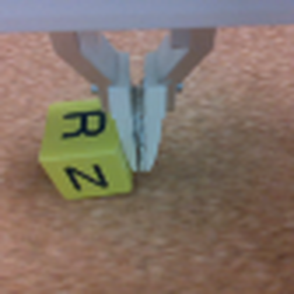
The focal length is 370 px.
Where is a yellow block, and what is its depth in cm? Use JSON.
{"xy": [82, 152], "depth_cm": 15.4}
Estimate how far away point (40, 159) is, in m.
0.162
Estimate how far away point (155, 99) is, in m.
0.154
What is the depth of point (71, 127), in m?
0.175
